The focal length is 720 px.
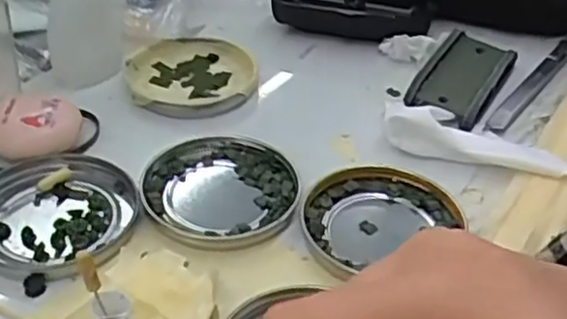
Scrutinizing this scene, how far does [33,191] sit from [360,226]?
16.6cm

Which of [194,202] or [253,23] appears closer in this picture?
[194,202]

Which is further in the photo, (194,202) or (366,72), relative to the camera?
(366,72)

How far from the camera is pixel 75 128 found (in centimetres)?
38.7

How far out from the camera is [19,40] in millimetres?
467

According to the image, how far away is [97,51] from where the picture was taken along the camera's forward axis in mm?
438

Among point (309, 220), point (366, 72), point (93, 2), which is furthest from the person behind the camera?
point (366, 72)

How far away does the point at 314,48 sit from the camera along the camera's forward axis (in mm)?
499

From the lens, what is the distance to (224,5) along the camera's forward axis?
1.766 ft

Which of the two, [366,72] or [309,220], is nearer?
[309,220]

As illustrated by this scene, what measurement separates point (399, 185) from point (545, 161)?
84 millimetres

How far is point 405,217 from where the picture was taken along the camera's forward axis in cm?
36.6

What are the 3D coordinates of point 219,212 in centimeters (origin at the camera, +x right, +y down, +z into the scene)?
(-3.2, 2.7, 36.4)

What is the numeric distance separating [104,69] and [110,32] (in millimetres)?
24

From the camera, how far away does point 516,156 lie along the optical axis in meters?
0.39

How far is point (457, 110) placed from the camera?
42.2cm

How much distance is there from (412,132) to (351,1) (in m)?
0.16

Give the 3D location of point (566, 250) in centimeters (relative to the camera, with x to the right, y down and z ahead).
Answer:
(8.8, 2.8, 22.2)

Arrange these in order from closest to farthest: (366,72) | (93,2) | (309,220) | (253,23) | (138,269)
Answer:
(138,269) < (309,220) < (93,2) < (366,72) < (253,23)

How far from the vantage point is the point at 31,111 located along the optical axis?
0.38m

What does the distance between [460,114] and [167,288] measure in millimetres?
219

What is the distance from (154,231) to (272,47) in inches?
8.02

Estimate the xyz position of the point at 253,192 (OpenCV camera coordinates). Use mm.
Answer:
(-16, 17, 374)
